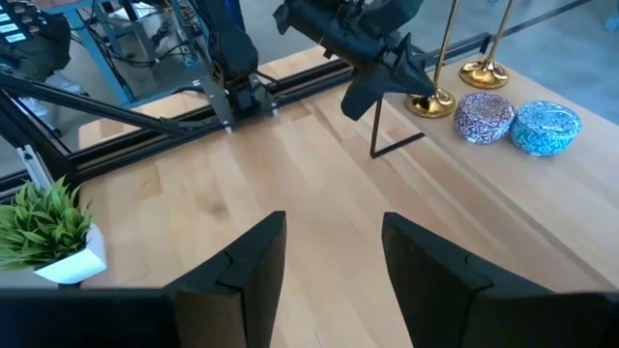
Are my fingertips within 85 cm of the blue patterned tin at column 546, row 126? yep
